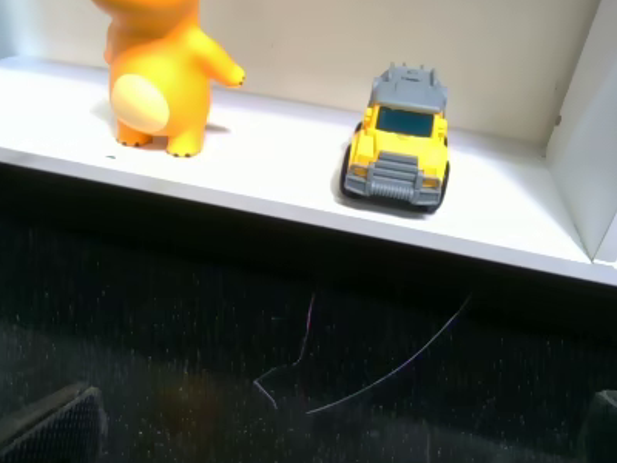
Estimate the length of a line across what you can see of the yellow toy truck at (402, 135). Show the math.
Actual size ≈ 5.2 cm
Edge pixels: (358, 127), (446, 143)
Size in the image = sqrt((446 - 358)^2 + (143 - 127)^2) = 89 px
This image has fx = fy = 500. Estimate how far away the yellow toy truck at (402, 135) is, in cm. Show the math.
Depth = focal length * actual size / size in the image = 500 * 5.2 / 89 = 29.2 cm
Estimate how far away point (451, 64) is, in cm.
41.6
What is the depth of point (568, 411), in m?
0.315
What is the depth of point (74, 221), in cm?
43.3
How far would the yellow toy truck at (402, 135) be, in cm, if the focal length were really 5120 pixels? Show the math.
Depth = focal length * actual size / size in the image = 5120 * 5.2 / 89 = 299.1 cm
